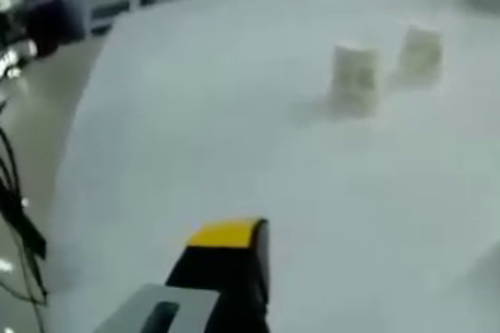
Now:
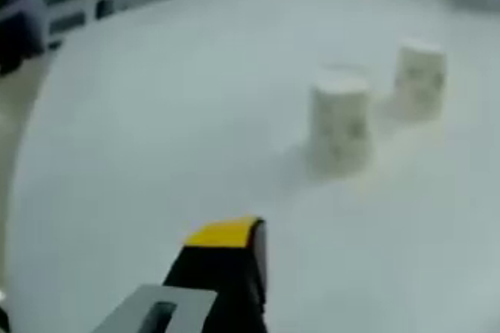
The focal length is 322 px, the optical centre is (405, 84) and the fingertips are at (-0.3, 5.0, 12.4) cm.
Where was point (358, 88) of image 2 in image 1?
[370, 48]
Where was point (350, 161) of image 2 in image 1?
[359, 107]
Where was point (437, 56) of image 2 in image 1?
[436, 35]
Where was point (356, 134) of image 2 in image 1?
[366, 85]
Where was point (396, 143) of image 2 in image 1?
[398, 100]
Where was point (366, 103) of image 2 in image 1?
[376, 61]
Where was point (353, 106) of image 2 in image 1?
[364, 60]
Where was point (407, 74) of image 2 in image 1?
[409, 50]
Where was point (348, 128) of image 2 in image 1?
[360, 79]
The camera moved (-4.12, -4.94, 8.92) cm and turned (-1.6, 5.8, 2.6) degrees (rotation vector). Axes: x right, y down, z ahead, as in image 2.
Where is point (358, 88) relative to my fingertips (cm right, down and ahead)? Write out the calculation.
Same point in image 1: (370, 48)
Lens distortion: small
Corrected for the turn = (370, 48) rotated by (1.6, -5.8, -2.6) degrees = (335, 41)
Parallax in y = 41 - 88 = -47 px
Pixels from centre = 41 - 84 = -43 px
Depth = (focal length * move down - pixels from centre * move ahead) / parallax = (322 * (-4.94) - (-43) * 8.92) / (-47) = (-1590.68 - (-383.56)) / (-47) = -1207.12 / (-47) = 25.7 cm
Right of the camera = (x - centre x) * depth / focal length = (358 - 405) * 25.7 / 322 = -3.8 cm
Down from the camera = (y - centre y) * depth / focal length = (88 - 84) * 25.7 / 322 = 0.3 cm
Offset = (right, down, depth) - fingertips = (-3.8, 0.3, 25.7) - (-0.3, 5.0, 12.4) = (-3.5, -4.7, 13.3) cm
Would closing now pinch that exact spot? no
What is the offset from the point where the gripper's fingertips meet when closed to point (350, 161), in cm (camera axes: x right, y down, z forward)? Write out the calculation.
Same point in image 1: (359, 107)
Lens distortion: small
Corrected for the turn = (359, 107) rotated by (1.6, -5.8, -2.6) degrees = (326, 101)
Parallax in y = 101 - 161 = -60 px
Pixels from centre = 101 - 84 = 17 px
Depth = (focal length * move down - pixels from centre * move ahead) / parallax = (322 * (-4.94) - 17 * 8.92) / (-60) = (-1590.68 - 151.64) / (-60) = -1742.32 / (-60) = 29.0 cm
Right of the camera ~ -5.1 cm
Down from the camera ~ 7.2 cm
Offset = (right, down, depth) - fingertips = (-5.1, 7.2, 29.0) - (-0.3, 5.0, 12.4) = (-4.8, 2.2, 16.6) cm
Would closing now pinch that exact spot? no
